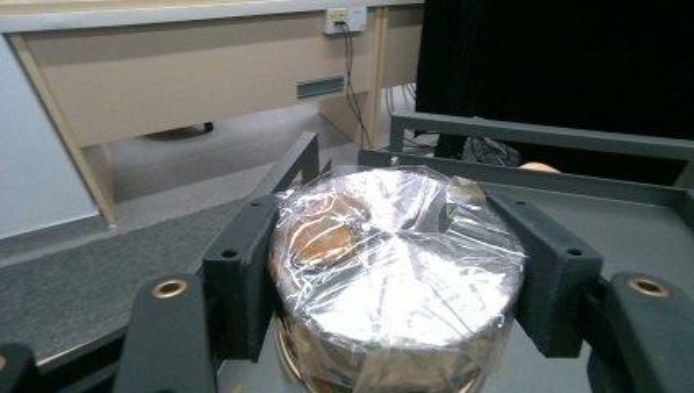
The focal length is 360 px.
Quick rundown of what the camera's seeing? A dark two-jaw gripper is around a round item covered in shiny clear plastic, above a grey tray-like surface with raised edges. Behind it there's a light wood desk with a power outlet and hanging cables, plus a black area on the right. The floor is part grey carpet.
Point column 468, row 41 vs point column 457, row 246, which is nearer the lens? Point column 457, row 246.
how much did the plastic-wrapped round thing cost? Can't tell its cost from the photo.
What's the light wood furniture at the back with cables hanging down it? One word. Desk
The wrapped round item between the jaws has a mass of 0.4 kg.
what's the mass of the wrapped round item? Its mass is 0.4 kg.
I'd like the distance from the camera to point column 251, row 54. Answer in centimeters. 133.8 centimeters.
